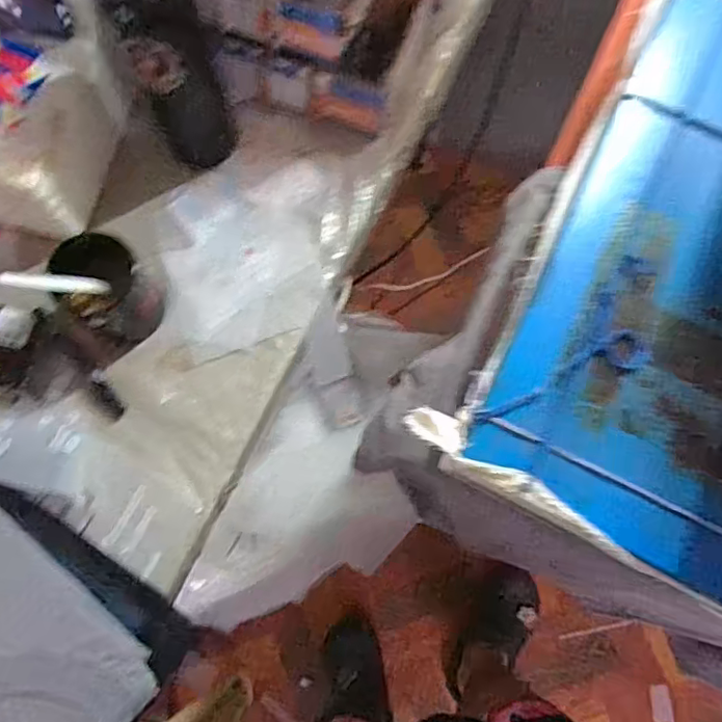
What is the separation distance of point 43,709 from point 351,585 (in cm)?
96.9

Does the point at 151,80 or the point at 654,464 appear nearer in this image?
the point at 654,464

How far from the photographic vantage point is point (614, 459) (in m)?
0.378

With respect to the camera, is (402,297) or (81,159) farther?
(402,297)

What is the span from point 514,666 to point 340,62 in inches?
46.10

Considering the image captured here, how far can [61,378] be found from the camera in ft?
1.998

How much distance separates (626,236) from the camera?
1.383 feet

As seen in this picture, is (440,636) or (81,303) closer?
(81,303)

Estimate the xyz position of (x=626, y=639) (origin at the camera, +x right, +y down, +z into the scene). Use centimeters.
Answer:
(55.6, 58.1, 128.9)

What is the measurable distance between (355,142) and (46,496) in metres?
0.501

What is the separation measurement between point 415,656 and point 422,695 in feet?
0.236

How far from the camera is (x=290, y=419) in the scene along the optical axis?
93.9 cm

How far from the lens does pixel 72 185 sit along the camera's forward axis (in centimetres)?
63.7

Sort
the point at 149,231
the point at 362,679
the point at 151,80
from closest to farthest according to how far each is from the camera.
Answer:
the point at 151,80, the point at 149,231, the point at 362,679

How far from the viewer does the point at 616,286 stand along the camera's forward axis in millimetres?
406

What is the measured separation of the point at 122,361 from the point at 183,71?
0.290 metres

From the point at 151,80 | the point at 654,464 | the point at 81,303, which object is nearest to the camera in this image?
the point at 654,464

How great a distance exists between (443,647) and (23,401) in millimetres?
1022

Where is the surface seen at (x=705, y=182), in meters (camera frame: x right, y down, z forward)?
(0.247, -0.128, 0.429)

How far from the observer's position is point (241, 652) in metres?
1.228

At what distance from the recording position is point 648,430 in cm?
38.1

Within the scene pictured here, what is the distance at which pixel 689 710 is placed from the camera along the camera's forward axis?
1.307 meters

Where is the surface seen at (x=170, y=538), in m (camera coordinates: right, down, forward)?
(-0.182, 0.169, 0.579)
